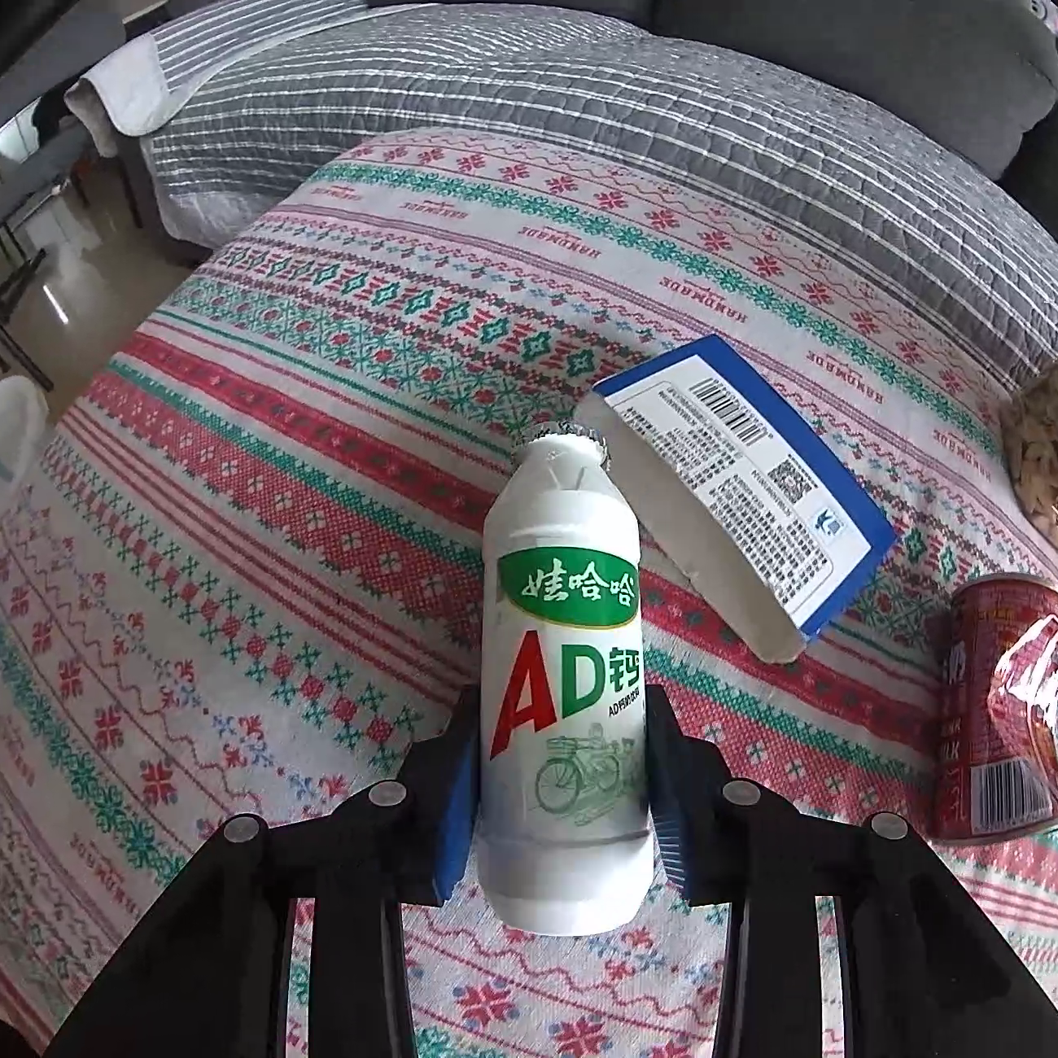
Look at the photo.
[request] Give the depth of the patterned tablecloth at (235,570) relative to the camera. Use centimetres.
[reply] 12.9 cm
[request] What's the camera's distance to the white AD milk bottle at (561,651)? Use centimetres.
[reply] 9.4 cm
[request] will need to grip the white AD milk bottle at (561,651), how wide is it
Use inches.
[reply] 1.3 in
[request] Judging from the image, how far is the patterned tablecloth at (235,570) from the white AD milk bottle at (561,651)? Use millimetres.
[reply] 106 mm
